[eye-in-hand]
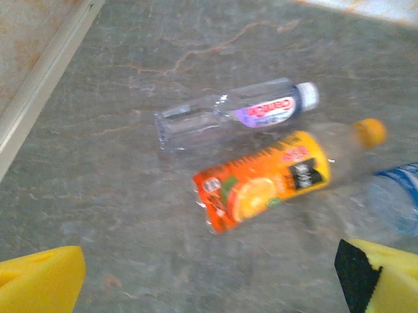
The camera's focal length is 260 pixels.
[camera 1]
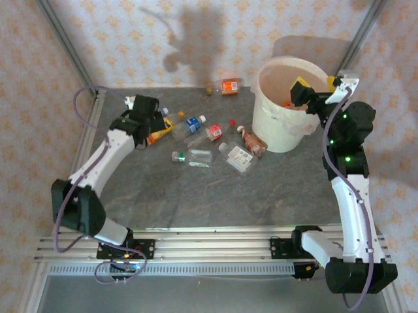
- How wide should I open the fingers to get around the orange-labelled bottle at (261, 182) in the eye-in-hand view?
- The orange-labelled bottle at (261, 182) in the eye-in-hand view is approximately 57 millimetres in width.
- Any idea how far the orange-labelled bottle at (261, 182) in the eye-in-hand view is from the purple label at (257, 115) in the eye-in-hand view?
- Taking depth into account, the orange-labelled bottle at (261, 182) in the eye-in-hand view and the purple label at (257, 115) in the eye-in-hand view are 74 millimetres apart.
